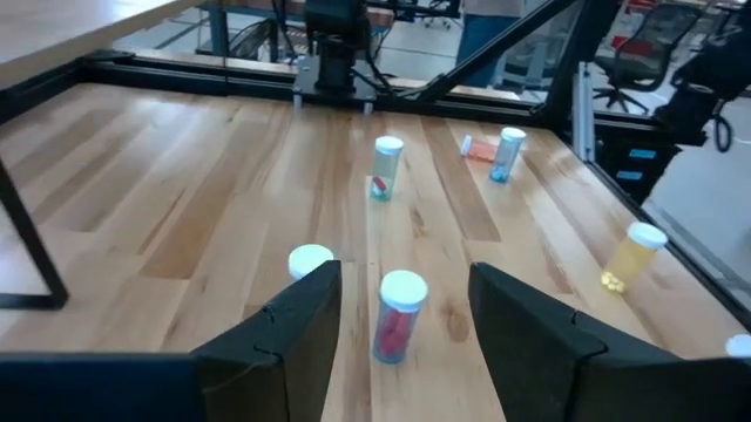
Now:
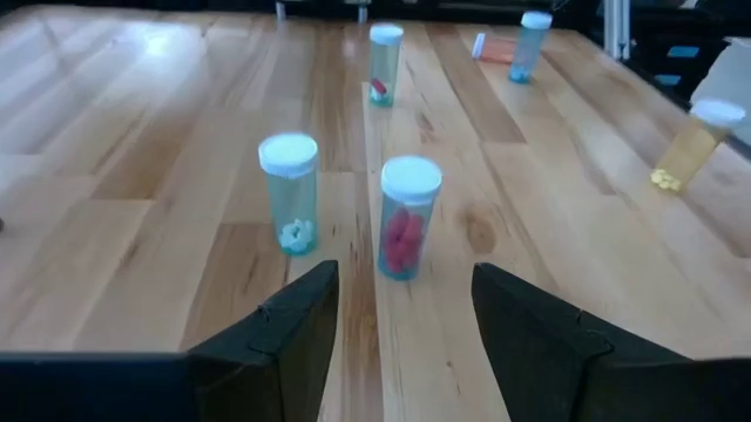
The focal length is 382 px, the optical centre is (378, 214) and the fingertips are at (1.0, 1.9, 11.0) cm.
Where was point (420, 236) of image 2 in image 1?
[409, 330]
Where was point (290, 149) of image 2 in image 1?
[309, 259]
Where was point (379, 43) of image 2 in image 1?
[383, 153]
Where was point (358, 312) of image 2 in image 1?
[356, 388]
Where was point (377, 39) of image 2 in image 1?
[382, 150]
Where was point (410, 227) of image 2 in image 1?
[400, 322]
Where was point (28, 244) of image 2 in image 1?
[89, 317]
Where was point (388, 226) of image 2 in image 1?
[383, 321]
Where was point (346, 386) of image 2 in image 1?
out of view
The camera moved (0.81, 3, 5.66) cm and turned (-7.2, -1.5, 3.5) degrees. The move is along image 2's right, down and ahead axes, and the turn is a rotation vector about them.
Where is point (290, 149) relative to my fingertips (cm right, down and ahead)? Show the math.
In image 1: (309, 259)
Lens distortion: small
With the camera's turn undone = (309, 259) rotated by (7.2, 1.5, -3.5) degrees = (321, 214)
Disparity in y = 214 - 149 = 65 px
Pixels from centre = 214 - 214 = 0 px
Depth = (focal length * move down - pixels from centre * move ahead) / disparity = (382 * 3 - 0 * 5.66) / 65 = (1146 - 0) / 65 = 1146 / 65 = 17.6 cm
Right of the camera = (x - centre x) * depth / focal length = (290 - 378) * 17.6 / 382 = -4.1 cm
Down from the camera = (y - centre y) * depth / focal length = (149 - 214) * 17.6 / 382 = -3.0 cm
Offset = (right, down, depth) - fingertips = (-4.1, -3.0, 17.6) - (1.0, 1.9, 11.0) = (-5.1, -4.9, 6.6) cm
If I closed now, would that point be between the fingertips? no
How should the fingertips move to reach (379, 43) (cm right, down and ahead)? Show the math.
In image 1: (383, 153)
Lens distortion: small
With the camera's turn undone = (383, 153) rotated by (7.2, 1.5, -3.5) degrees = (388, 102)
Disparity in y = 102 - 43 = 59 px
Pixels from centre = 102 - 214 = -112 px
Depth = (focal length * move down - pixels from centre * move ahead) / disparity = (382 * 3 - (-112) * 5.66) / 59 = (1146 - (-633.92)) / 59 = 1779.92 / 59 = 30.2 cm
Right of the camera = (x - centre x) * depth / focal length = (379 - 378) * 30.2 / 382 = 0.1 cm
Down from the camera = (y - centre y) * depth / focal length = (43 - 214) * 30.2 / 382 = -13.5 cm
Offset = (right, down, depth) - fingertips = (0.1, -13.5, 30.2) - (1.0, 1.9, 11.0) = (-0.9, -15.4, 19.2) cm
If I closed now, would that point be between the fingertips? no
